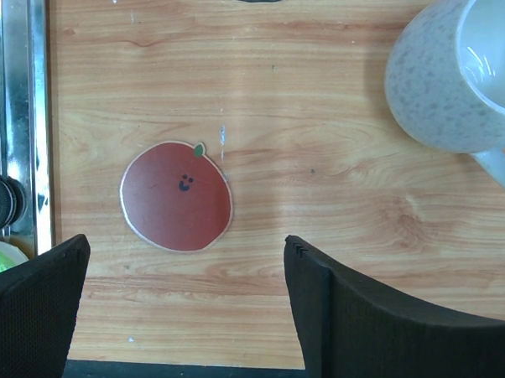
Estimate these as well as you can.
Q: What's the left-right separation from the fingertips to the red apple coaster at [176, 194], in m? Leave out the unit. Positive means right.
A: -0.013
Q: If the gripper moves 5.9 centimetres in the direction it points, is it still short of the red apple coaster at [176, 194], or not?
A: yes
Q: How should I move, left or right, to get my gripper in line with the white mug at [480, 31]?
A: right
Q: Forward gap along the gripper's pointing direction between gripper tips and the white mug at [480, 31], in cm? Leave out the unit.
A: 15.5
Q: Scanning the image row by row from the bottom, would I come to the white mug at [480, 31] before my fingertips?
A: no
